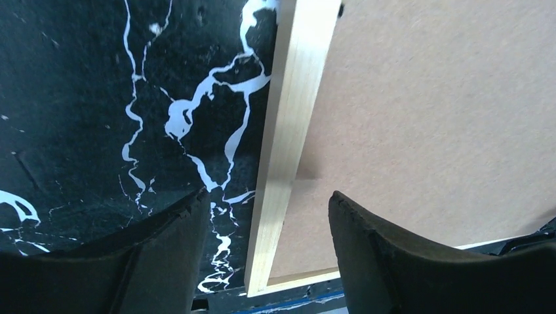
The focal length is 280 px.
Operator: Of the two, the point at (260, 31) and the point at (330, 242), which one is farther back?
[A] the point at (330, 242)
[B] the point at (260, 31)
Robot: [A]
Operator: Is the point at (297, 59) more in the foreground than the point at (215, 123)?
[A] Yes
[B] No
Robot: [A]
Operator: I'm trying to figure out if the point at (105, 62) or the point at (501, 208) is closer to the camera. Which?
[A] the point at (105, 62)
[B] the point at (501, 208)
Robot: [A]
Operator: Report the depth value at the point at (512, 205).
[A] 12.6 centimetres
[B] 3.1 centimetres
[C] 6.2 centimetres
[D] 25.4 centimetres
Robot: [D]
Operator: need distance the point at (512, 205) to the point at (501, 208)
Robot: 1.2 centimetres
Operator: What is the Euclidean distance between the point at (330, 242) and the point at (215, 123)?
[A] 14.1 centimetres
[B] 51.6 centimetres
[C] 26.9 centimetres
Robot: [A]
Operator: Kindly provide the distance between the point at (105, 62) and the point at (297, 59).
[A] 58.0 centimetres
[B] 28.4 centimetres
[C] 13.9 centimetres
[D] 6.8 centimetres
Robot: [D]
